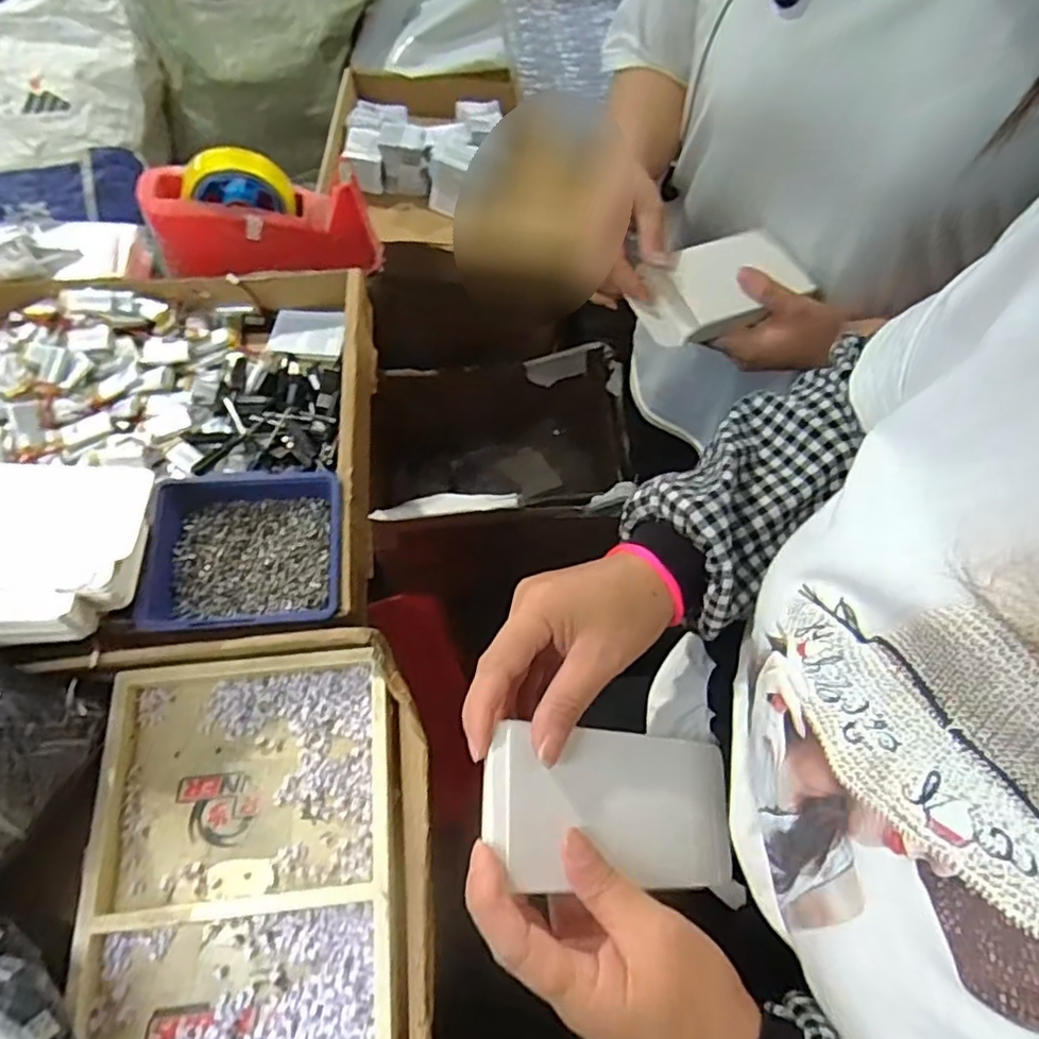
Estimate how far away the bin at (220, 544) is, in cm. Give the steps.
Edge pixels: (145, 554), (340, 554)
Real span: about 15.1 cm
Span in the image = 340 - 145 = 195 px
Focal length: about 680 px
Distance from the camera = focal length * real span / span in the image = 680 * 15.1 / 195 = 52.7 cm
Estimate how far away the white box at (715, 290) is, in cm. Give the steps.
Edge pixels: (639, 322), (788, 253)
Real span: about 12.4 cm
Span in the image = sqrt((788 - 639)^2 + (322 - 253)^2) = 164 px
Distance from the camera = focal length * real span / span in the image = 680 * 12.4 / 164 = 51.4 cm
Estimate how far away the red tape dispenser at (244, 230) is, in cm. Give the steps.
Edge pixels: (140, 213), (366, 207)
Real span: about 21.4 cm
Span in the image = sqrt((366 - 140)^2 + (213 - 207)^2) = 226 px
Distance from the camera = focal length * real span / span in the image = 680 * 21.4 / 226 = 64.4 cm
